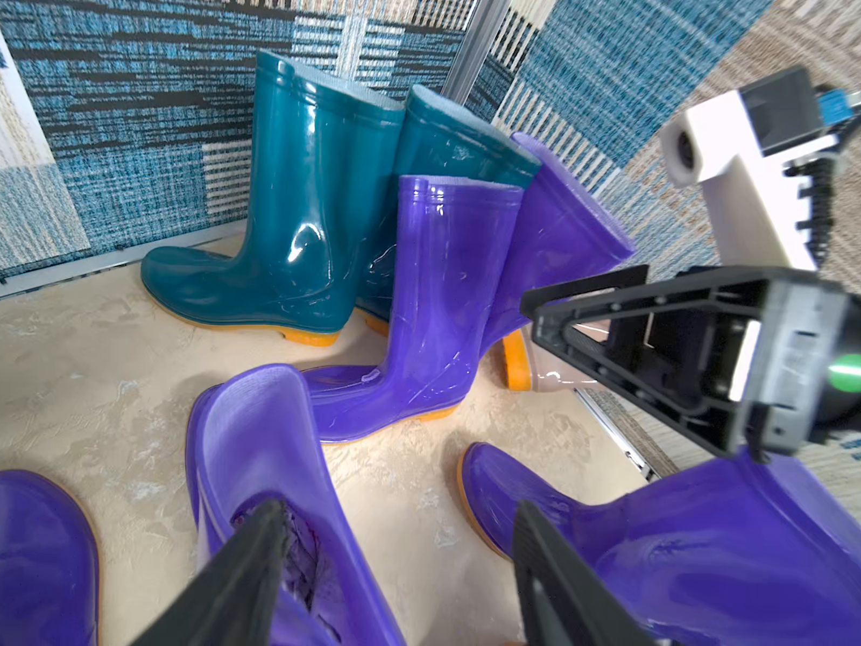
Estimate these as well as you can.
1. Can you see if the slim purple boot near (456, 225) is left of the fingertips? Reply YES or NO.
NO
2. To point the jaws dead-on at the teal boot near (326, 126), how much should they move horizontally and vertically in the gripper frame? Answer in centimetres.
Left: 6.8 centimetres, up: 8.1 centimetres
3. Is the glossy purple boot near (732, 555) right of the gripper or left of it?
Right
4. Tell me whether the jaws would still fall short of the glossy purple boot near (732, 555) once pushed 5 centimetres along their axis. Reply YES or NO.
YES
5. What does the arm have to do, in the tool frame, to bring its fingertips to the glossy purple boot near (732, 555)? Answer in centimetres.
Right: 23.0 centimetres, down: 16.5 centimetres, forward: 9.0 centimetres
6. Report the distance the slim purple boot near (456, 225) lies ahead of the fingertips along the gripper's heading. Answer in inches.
11.3 inches
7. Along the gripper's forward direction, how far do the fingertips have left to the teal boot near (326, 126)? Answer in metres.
0.307 metres
